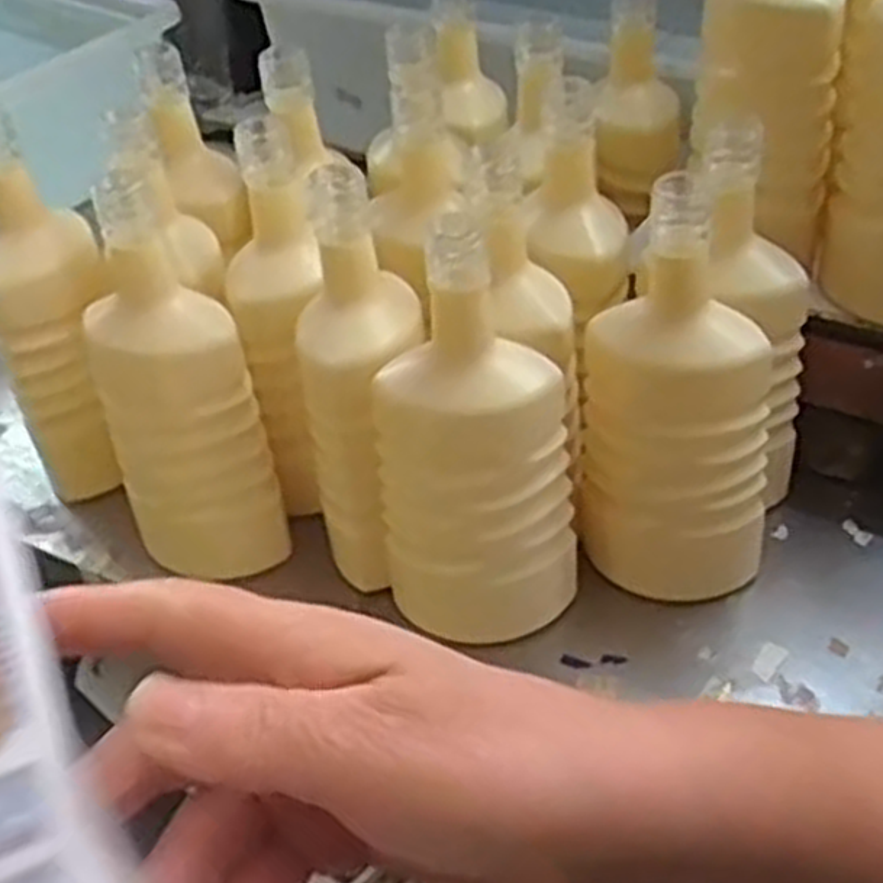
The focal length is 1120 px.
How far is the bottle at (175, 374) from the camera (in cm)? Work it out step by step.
Edges: (112, 169), (229, 581)
True size ~ 24.8 cm
Size in the image = sqrt((229 - 112)**2 + (581 - 169)**2) = 428 px
Distance from the camera = focal length * true size / size in the image = 1120 * 24.8 / 428 = 64.9 cm
